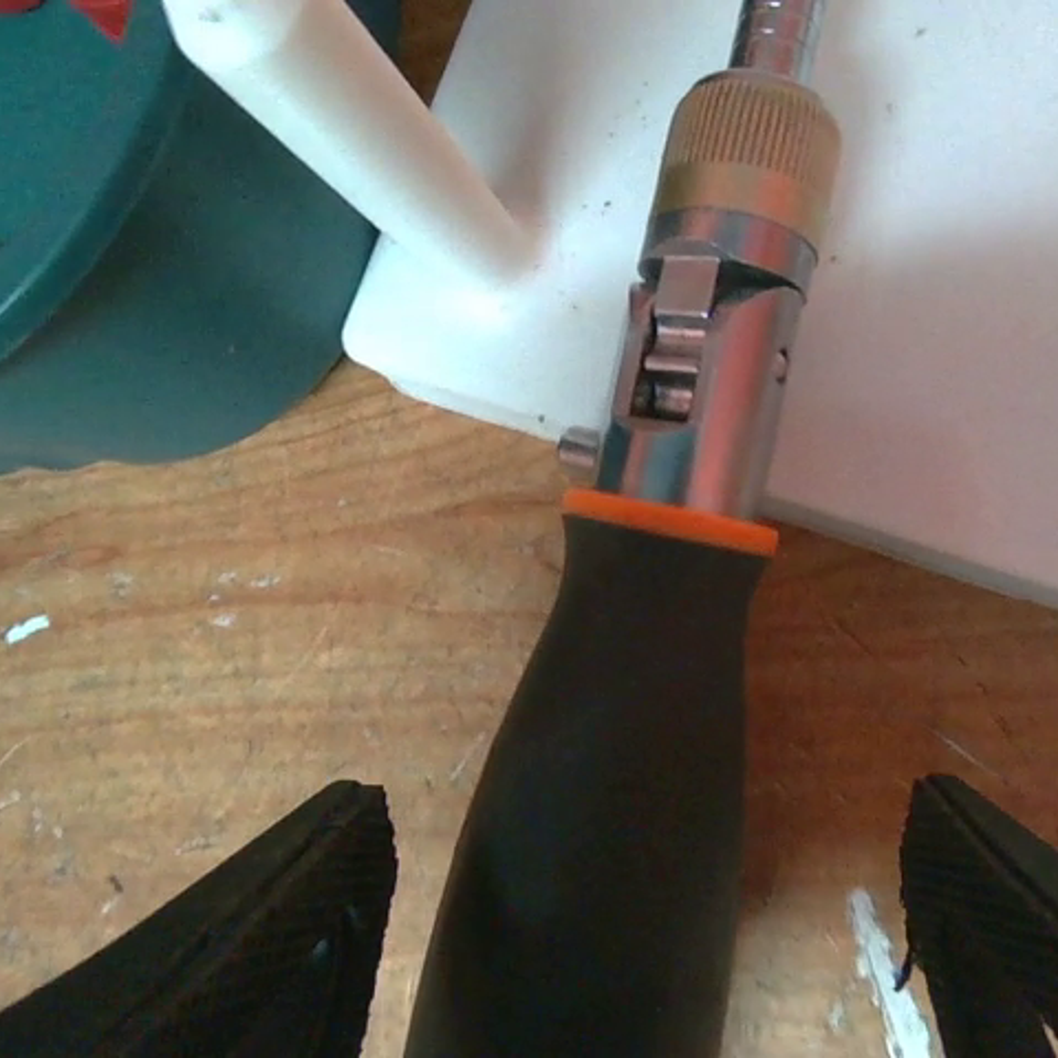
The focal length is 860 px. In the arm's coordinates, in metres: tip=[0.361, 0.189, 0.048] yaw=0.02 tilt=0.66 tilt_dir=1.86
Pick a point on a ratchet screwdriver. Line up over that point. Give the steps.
Ratchet screwdriver: at (587, 913)
Where the gripper would land: (648, 819)
Offset right in the image ~ -0.003 m
Offset up in the image ~ -0.007 m
Image right, in the arm's axes = (cos(yaw), sin(yaw)) = (cos(0.02), sin(0.02)) = (1.000, 0.020)
Image up, in the arm's axes = (-sin(yaw), cos(yaw)) = (-0.020, 1.000)
Move = offset right * image right + offset up * image up = -0.003 * (1.000, 0.020) + (-0.007) * (-0.020, 1.000) = (-0.003, -0.007) m
New position = tip + move = (0.361, 0.189) + (-0.003, -0.007) = (0.358, 0.182) m
Distance to move = sqrt((-0.003)**2 + (-0.007)**2) = 0.008 m
Lined up to begin with (within 0.02 m)? 0.008 < 0.02, so yes
